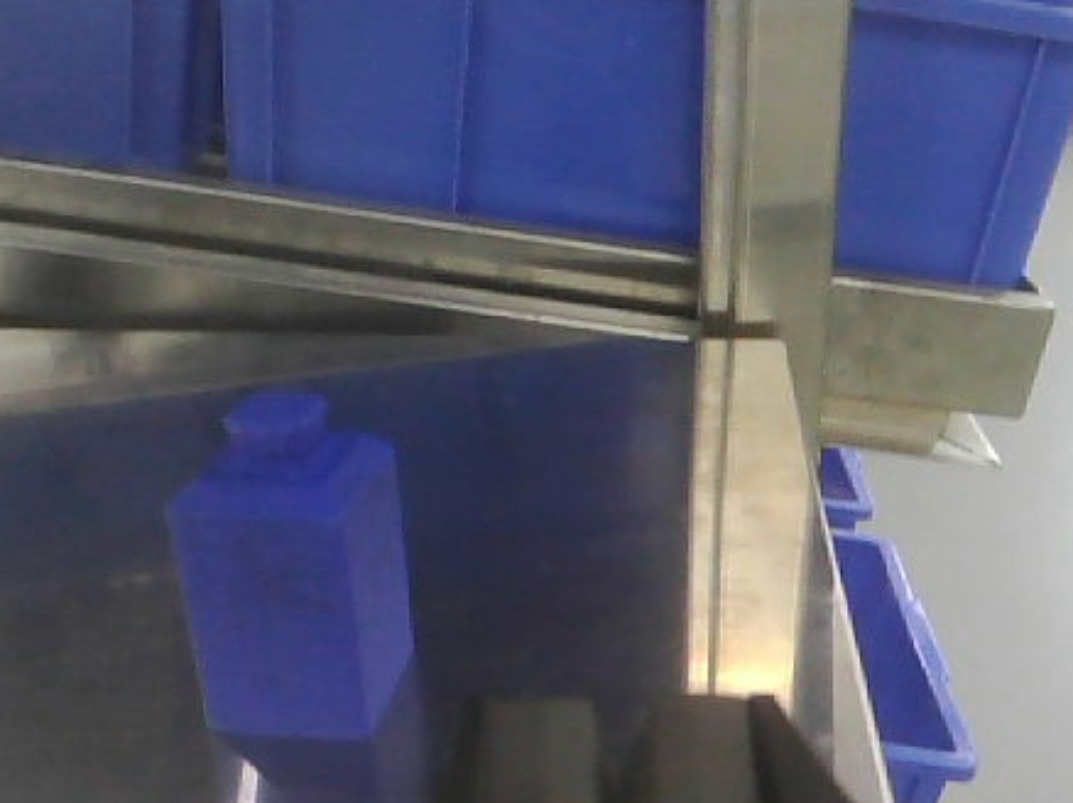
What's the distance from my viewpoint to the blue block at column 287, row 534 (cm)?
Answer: 29.3 centimeters
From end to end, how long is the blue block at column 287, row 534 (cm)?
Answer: 9.1 centimeters
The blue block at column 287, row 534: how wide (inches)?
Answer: 2.2 inches
